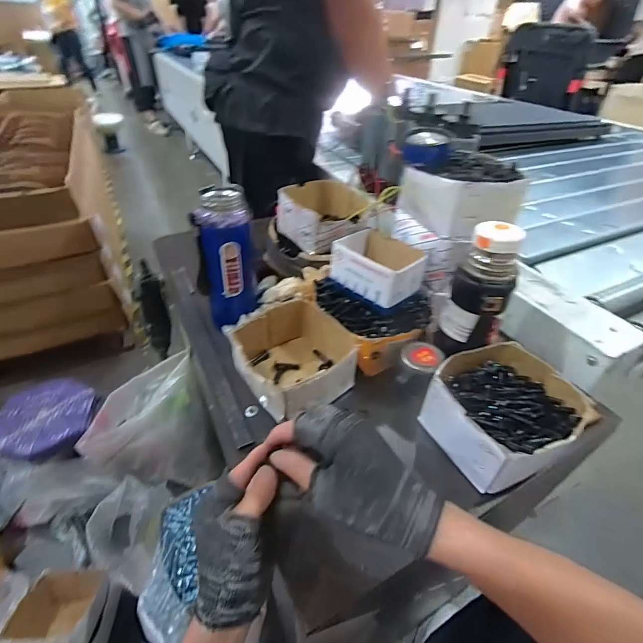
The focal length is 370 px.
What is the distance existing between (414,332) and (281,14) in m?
0.82

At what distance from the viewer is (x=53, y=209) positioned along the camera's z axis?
3.684 ft

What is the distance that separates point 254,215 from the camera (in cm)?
104.7

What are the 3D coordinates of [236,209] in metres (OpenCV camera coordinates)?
(-0.120, -0.157, 0.521)

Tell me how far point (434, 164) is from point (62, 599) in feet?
3.43

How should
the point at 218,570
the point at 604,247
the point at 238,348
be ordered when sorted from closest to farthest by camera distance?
the point at 218,570 < the point at 238,348 < the point at 604,247

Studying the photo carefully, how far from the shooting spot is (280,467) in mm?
327

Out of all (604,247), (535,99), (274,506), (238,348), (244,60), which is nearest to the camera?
(274,506)

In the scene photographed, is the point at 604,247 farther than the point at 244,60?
No

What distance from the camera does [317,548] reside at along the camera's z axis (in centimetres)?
38.2

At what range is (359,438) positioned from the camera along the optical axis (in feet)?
0.97

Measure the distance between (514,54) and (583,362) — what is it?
2400mm

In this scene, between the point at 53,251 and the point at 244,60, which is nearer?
the point at 244,60

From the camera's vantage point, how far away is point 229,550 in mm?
303

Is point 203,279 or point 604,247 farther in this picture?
point 604,247

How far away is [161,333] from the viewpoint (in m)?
0.81

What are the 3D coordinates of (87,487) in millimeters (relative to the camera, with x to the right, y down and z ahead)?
(-602, 426, 957)

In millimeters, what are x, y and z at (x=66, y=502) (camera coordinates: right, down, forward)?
(-637, 453, 929)

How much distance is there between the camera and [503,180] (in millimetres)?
508

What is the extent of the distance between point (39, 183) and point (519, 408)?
1.52m

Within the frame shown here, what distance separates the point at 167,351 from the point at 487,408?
668 mm

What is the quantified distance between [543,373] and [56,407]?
100.4 cm

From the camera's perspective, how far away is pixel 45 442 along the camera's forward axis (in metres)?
0.82
